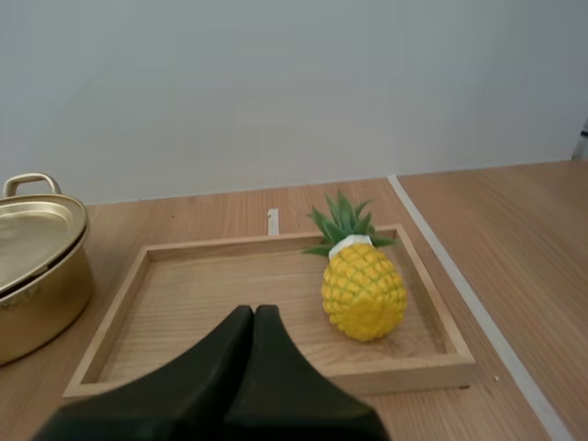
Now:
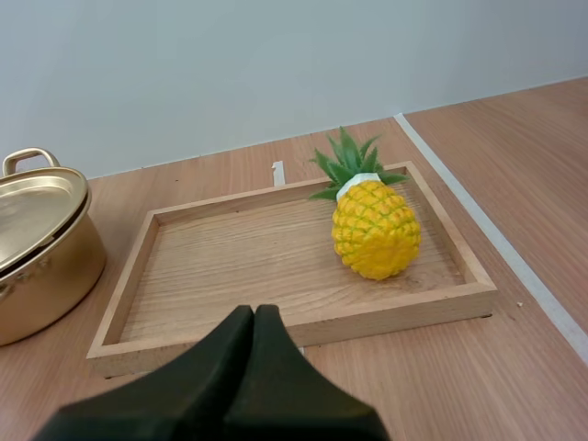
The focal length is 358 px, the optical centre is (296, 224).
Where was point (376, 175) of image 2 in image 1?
[368, 237]
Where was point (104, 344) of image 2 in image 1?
[82, 382]
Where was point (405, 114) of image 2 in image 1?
[398, 176]
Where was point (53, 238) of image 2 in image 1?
[47, 268]
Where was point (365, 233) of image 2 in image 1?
[354, 296]
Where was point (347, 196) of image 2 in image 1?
[340, 256]
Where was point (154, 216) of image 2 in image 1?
[148, 252]
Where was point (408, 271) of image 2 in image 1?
[391, 334]
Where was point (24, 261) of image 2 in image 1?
[14, 289]
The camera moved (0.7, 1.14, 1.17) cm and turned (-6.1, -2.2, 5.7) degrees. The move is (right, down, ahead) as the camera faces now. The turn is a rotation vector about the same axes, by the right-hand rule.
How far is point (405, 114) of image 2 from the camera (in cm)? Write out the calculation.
In image 1: (398, 176)
Lens distortion: small
With the camera's turn undone = (398, 176) rotated by (6.1, 2.2, -5.7) degrees = (408, 125)
Parallax in y = 125 - 114 = 11 px
Pixels from centre = 125 - 224 = -99 px
Depth = (focal length × move down - pixels from centre × move ahead) / parallax = (358 × 1.14 - (-99) × 1.17) / 11 = (408.12 - (-115.83)) / 11 = 523.95 / 11 = 47.6 cm
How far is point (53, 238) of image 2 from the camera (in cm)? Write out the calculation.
In image 1: (47, 268)
Lens distortion: small
With the camera's turn undone = (47, 268) rotated by (6.1, 2.2, -5.7) degrees = (73, 252)
Parallax in x = 73 - 53 = 20 px
Pixels from centre = 73 - 296 = -223 px
Depth = (focal length × move right - pixels from centre × move ahead) / parallax = (358 × 0.7 - (-223) × 1.17) / 20 = (250.6 - (-260.91)) / 20 = 511.51 / 20 = 25.6 cm
